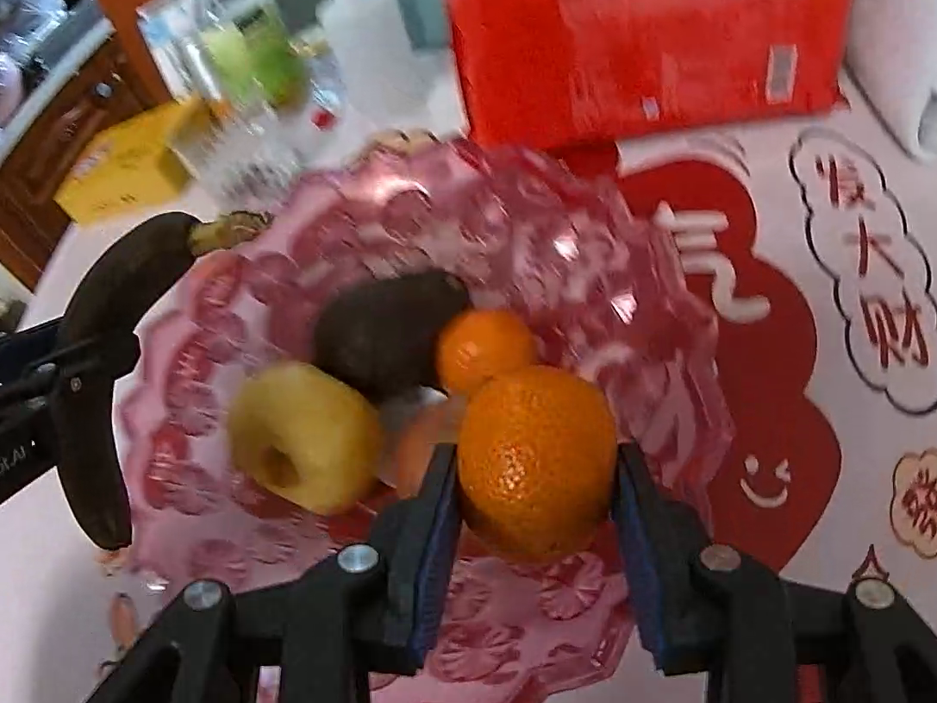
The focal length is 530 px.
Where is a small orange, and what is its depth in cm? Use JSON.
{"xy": [484, 343], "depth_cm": 22.4}
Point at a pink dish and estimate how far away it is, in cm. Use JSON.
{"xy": [541, 242], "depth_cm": 25.3}
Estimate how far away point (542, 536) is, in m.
0.105
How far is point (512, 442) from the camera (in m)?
0.108
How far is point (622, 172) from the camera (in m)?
0.331
